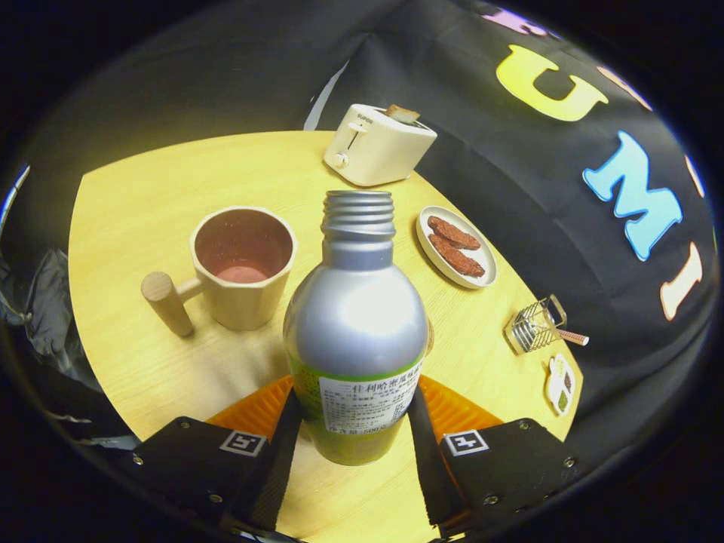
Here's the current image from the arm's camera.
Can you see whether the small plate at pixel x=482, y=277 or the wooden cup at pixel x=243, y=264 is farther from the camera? small plate
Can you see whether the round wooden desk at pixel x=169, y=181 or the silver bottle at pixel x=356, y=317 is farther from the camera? round wooden desk
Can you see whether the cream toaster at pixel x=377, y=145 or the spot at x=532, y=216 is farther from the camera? spot at x=532, y=216
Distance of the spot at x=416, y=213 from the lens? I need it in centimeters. 48.4
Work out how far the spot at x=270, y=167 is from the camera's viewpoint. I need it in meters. 0.407
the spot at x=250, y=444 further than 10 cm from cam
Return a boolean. False
